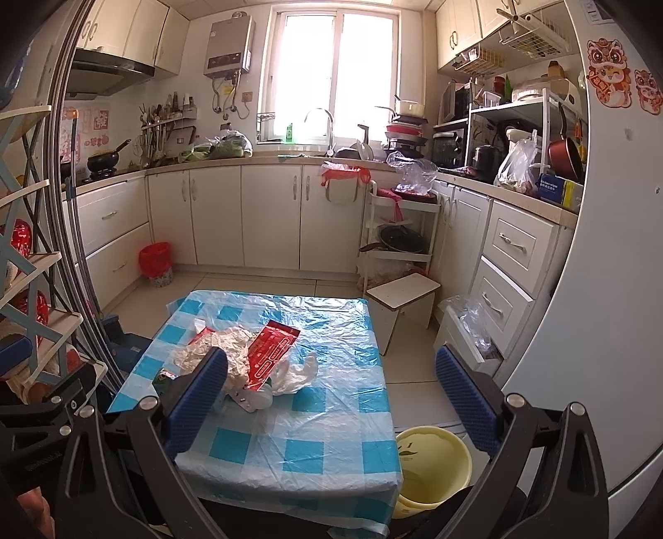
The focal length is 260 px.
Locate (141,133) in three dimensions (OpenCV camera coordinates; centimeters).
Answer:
(-161.1, -123.3, 145.0)

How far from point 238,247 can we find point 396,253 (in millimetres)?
976

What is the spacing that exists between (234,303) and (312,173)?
3.223 feet

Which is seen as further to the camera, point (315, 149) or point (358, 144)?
point (315, 149)

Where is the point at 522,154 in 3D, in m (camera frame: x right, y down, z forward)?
(0.665, -0.431, 0.622)

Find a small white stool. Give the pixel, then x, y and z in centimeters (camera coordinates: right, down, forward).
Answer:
[404, 292], at (32.2, 6.4, 109.3)

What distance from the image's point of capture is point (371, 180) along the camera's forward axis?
135.9 centimetres

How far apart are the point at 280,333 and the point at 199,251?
4.635 ft

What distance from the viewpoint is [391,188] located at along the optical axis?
1.362 metres

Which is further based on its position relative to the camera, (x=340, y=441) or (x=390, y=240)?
(x=390, y=240)

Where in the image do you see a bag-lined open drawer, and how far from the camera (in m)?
(470,328), 0.772 m

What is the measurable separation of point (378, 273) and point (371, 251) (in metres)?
0.145

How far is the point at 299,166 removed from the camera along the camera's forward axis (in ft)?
4.392

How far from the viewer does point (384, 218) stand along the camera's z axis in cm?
141.6

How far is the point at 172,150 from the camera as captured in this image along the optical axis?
61.59 inches

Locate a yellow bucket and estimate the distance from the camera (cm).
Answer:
[431,467], 52.4 cm

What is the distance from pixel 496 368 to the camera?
68.7 cm

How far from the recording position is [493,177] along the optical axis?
1.012 meters

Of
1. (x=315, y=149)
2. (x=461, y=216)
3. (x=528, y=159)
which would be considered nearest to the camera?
(x=528, y=159)

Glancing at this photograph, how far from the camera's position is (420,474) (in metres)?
0.550
